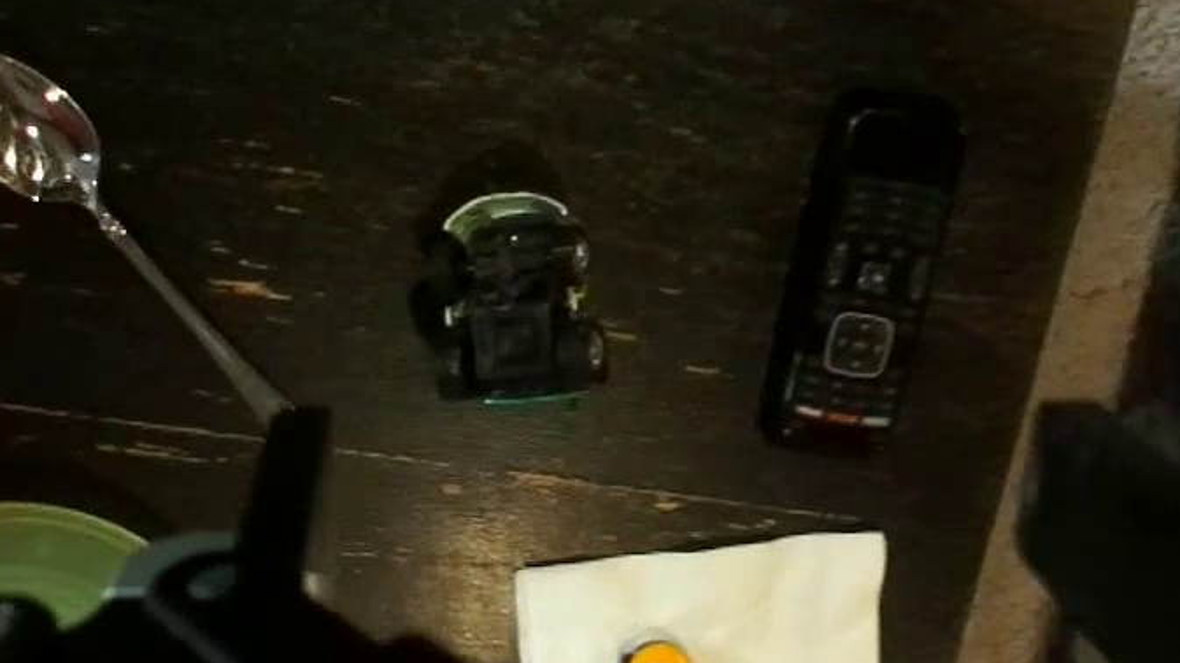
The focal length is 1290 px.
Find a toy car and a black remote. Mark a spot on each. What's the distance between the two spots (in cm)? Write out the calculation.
Toy car: pixel (516, 339), depth ≈ 48.7 cm
Black remote: pixel (891, 151), depth ≈ 51.0 cm
Difference in the image plane ≈ 16.7 cm
Depth difference = 51.0 - 48.7 = 2.3 cm
Straight-line distance = sqrt(difference in the image plane^2 + depth difference^2) = sqrt(16.7^2 + 2.3^2) = 16.9 cm
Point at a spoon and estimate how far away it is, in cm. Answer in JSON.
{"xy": [25, 128], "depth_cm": 48.3}
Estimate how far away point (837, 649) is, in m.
0.574
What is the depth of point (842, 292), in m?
0.520
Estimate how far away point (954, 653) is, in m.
0.585
